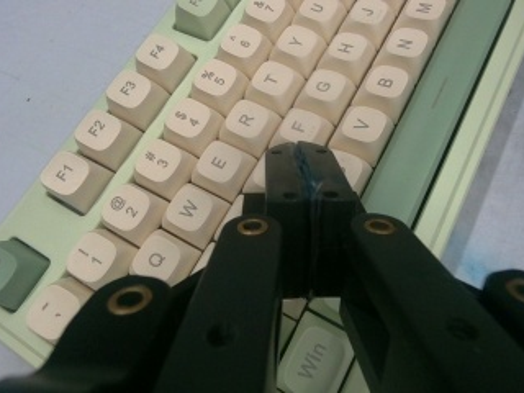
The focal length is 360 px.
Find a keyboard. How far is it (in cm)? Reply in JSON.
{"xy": [374, 77], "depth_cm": 12.5}
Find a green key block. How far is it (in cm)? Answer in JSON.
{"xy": [5, 269], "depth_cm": 11.3}
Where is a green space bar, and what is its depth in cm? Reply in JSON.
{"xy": [400, 182], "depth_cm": 11.2}
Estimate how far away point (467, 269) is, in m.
0.124
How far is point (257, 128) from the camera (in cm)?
12.5
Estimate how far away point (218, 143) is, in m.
0.124
